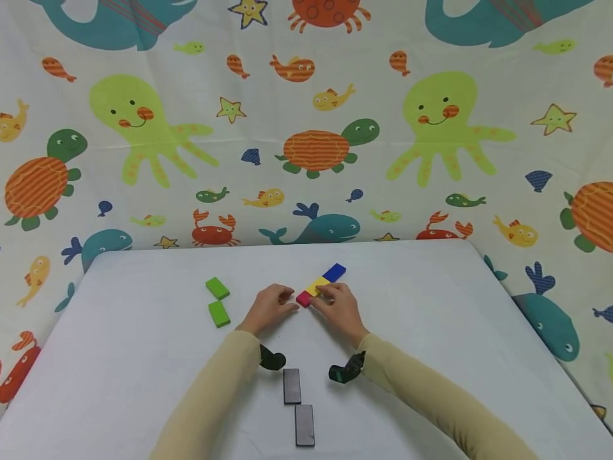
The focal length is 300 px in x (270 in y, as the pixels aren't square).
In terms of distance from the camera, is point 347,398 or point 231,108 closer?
point 347,398

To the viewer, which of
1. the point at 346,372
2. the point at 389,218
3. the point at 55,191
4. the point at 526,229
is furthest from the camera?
the point at 389,218

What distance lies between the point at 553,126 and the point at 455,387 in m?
0.535

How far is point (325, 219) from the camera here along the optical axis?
0.838 metres

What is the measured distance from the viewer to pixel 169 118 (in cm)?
60.9

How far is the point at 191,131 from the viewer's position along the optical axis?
0.636 meters

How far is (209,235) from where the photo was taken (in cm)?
83.4

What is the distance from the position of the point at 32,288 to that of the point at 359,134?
0.762m

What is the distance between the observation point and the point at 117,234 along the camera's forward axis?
75.7 centimetres

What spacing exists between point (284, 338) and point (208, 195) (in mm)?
424

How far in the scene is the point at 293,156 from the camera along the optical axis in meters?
0.704

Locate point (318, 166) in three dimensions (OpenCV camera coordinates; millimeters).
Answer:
(28, -168, 724)

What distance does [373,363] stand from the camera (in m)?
0.493

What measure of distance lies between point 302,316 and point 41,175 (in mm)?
620

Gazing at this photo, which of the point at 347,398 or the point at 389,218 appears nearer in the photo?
the point at 347,398

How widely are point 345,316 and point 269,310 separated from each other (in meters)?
0.147

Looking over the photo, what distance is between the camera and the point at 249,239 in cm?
87.2

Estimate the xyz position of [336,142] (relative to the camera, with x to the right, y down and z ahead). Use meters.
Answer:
(0.066, -0.219, 0.684)

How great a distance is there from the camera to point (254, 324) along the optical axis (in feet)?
1.762

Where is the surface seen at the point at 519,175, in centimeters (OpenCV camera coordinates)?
(43.7, -12.5, 66.7)

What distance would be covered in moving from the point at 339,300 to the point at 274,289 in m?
0.135

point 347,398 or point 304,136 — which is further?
point 304,136

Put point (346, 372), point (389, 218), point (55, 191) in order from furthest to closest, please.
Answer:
1. point (389, 218)
2. point (55, 191)
3. point (346, 372)
